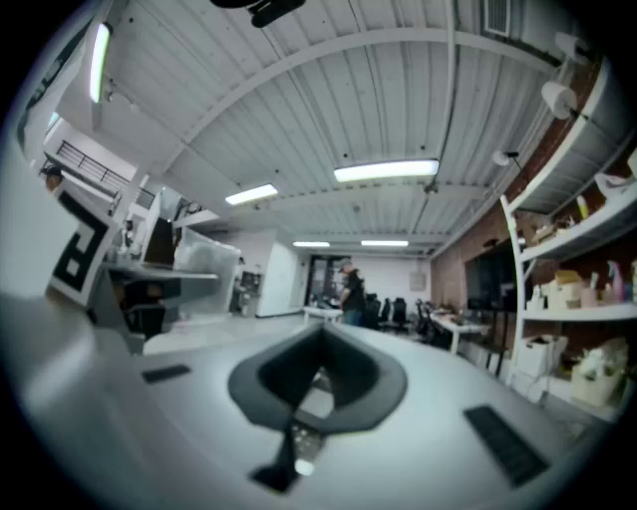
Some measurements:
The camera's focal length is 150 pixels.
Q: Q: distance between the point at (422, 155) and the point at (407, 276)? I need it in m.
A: 4.319 metres.
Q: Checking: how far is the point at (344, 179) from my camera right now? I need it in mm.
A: 1737 millimetres.
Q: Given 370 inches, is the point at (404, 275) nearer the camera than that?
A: Yep.
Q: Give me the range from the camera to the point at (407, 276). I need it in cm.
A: 482.1 centimetres.
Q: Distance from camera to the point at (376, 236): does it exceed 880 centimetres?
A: Nope.
